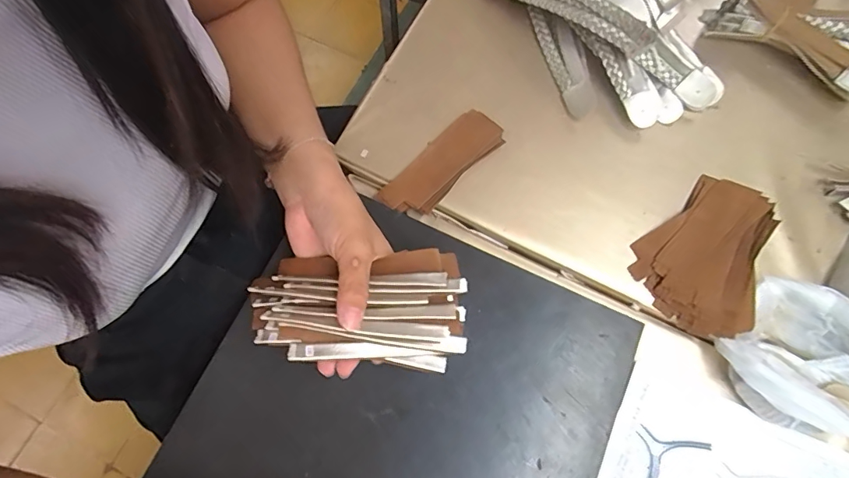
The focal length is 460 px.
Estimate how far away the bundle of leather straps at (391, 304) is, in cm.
32.2
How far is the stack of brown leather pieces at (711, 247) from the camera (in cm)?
39.1
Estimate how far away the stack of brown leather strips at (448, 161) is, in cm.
42.7
